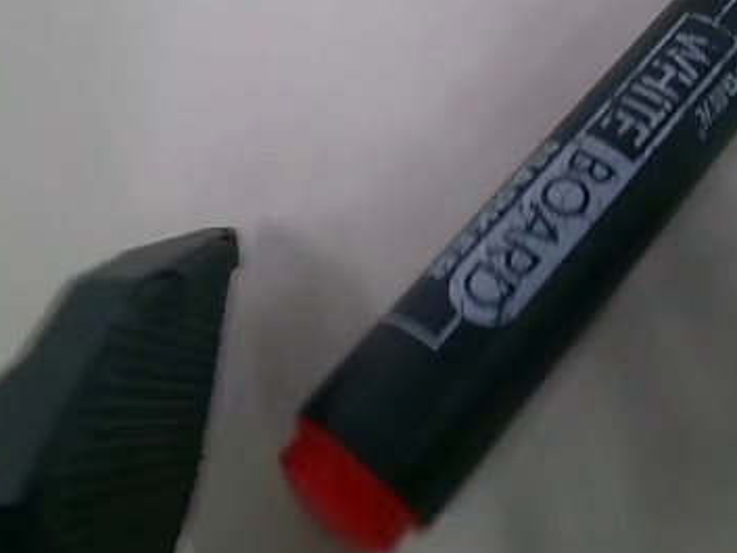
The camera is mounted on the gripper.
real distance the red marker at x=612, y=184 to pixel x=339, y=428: 4 cm
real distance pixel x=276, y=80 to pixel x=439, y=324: 5 cm
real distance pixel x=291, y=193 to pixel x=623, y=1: 6 cm
